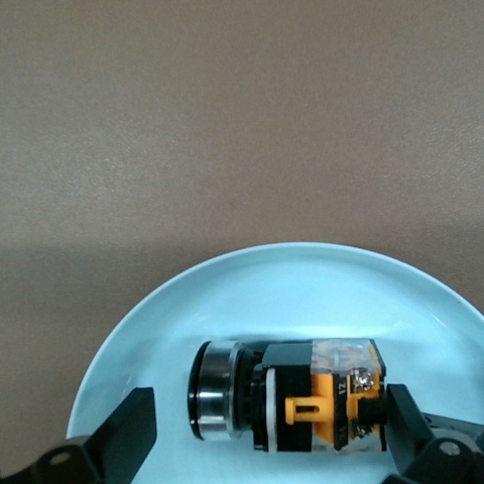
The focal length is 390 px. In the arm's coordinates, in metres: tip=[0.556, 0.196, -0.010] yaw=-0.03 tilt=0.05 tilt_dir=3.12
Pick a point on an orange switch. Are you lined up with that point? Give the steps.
Orange switch: at (305, 405)
Where the gripper would land: (273, 394)
Gap right in the picture ≈ 0.015 m
Gap up in the picture ≈ 0.012 m, ignoring height (the point only appears below the landing spot because of the viewpoint)
Picture right, in the arm's axes = (cos(yaw), sin(yaw)) = (cos(-0.03), sin(-0.03)) = (1.000, -0.030)
Picture up, in the arm's axes = (-sin(yaw), cos(yaw)) = (0.030, 1.000)
Move = gap right × picture right + gap up × picture up = 0.015 × (1.000, -0.030) + 0.012 × (0.030, 1.000) = (0.015, 0.012) m
New position = tip + move = (0.556, 0.196) + (0.015, 0.012) = (0.571, 0.208) m
Distance to move = √(0.015² + 0.012²) = 0.019 m
Lined up (within 0.02 m)? 0.019 < 0.02, so yes
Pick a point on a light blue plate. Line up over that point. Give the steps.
Light blue plate: at (305, 287)
Where the gripper would land: (273, 394)
Gap right in the picture ≈ 0.015 m
Gap up in the picture ≈ 0.046 m
Picture right, in the arm's axes = (cos(yaw), sin(yaw)) = (cos(-0.03), sin(-0.03)) = (1.000, -0.030)
Picture up, in the arm's axes = (-sin(yaw), cos(yaw)) = (0.030, 1.000)
Move = gap right × picture right + gap up × picture up = 0.015 × (1.000, -0.030) + 0.046 × (0.030, 1.000) = (0.016, 0.046) m
New position = tip + move = (0.556, 0.196) + (0.016, 0.046) = (0.572, 0.242) m
Distance to move = √(0.016² + 0.046²) = 0.049 m
Lined up before moving (within 0.02 m)? 0.049 ≥ 0.02, so no
